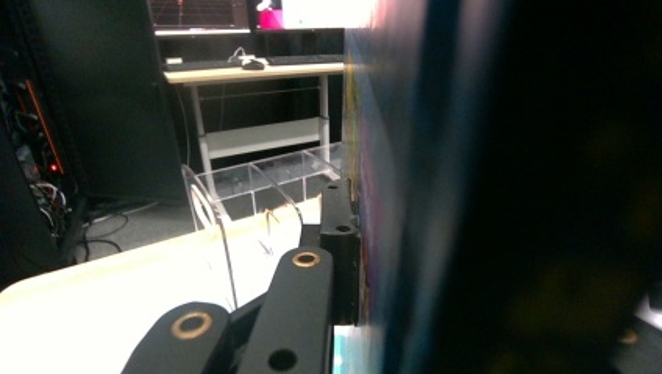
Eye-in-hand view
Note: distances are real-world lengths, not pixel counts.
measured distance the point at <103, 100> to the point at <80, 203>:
0.54 meters
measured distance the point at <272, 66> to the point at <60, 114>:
1.03 meters
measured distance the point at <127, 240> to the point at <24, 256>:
0.39 meters
